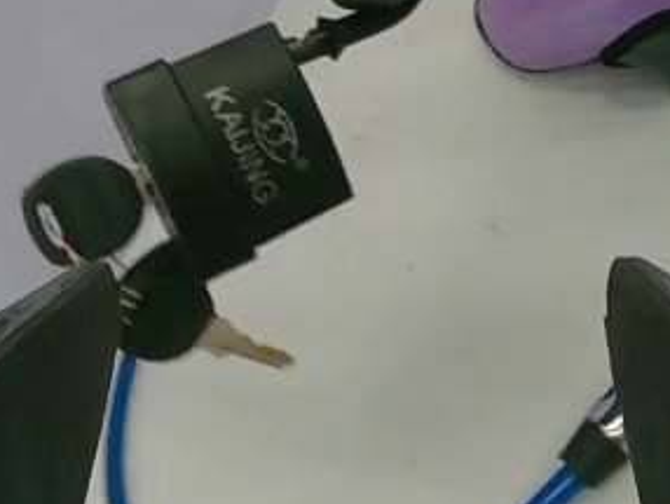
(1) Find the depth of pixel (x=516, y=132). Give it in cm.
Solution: 55.0cm
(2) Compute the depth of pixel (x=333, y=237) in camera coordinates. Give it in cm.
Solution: 60.7cm
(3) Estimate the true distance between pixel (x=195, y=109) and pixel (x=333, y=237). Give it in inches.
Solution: 14.8in
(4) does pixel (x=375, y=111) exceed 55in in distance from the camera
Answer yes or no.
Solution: no
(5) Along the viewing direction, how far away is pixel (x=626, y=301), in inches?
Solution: 5.3in
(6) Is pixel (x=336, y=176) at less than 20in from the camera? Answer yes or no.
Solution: yes
